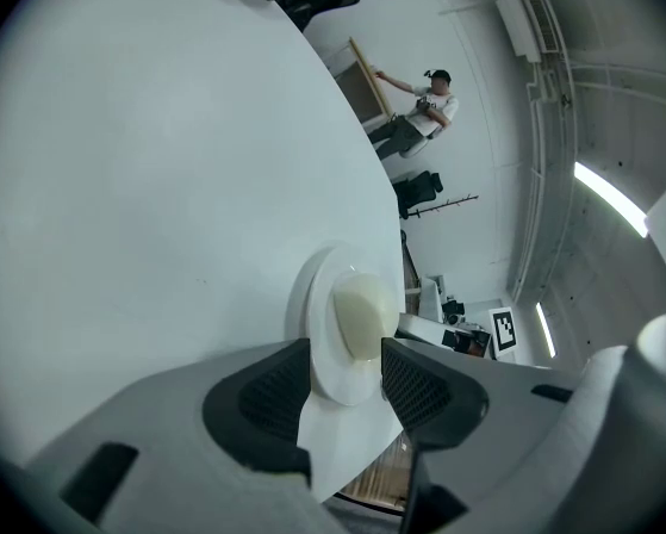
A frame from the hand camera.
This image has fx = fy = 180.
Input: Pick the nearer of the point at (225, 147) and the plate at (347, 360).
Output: point at (225, 147)
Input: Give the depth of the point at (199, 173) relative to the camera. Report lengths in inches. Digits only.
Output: 3.1
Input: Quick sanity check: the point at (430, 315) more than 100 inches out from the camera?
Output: Nope
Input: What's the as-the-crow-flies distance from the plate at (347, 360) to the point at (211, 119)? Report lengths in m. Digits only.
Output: 0.213
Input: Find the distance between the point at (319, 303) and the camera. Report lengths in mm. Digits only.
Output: 139
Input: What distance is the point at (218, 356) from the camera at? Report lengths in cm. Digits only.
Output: 7.8
